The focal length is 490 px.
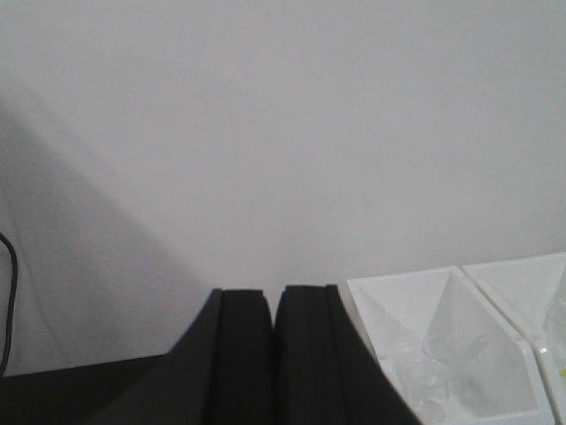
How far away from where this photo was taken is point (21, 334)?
0.74 metres

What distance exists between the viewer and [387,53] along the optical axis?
0.64 m

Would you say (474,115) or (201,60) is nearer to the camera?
(201,60)

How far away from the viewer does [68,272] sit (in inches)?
27.92

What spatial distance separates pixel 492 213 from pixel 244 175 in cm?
36.7

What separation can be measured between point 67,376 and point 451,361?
55.6 cm

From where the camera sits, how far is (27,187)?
2.172ft

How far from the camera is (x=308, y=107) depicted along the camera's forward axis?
0.65 m

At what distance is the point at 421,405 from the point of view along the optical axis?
58.7 cm

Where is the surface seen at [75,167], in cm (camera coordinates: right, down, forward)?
(-28.1, -6.1, 65.8)

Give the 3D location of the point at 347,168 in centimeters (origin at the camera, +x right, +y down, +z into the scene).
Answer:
(9.0, -6.2, 68.4)

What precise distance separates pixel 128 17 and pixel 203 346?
599 millimetres

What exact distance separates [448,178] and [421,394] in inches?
11.58

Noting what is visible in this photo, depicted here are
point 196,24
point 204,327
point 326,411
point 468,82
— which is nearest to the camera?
point 326,411

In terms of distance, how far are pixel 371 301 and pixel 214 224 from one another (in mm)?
245

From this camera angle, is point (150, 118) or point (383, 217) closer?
point (150, 118)

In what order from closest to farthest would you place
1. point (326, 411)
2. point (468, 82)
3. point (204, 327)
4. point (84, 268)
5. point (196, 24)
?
point (326, 411), point (204, 327), point (196, 24), point (468, 82), point (84, 268)

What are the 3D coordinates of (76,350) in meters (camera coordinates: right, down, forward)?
(-0.317, 0.212, 0.755)

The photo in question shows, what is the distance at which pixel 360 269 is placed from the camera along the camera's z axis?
2.430 feet

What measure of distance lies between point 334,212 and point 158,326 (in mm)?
321

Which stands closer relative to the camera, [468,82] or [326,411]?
[326,411]

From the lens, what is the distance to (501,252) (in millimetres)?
747

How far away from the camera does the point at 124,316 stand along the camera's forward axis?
29.15 inches
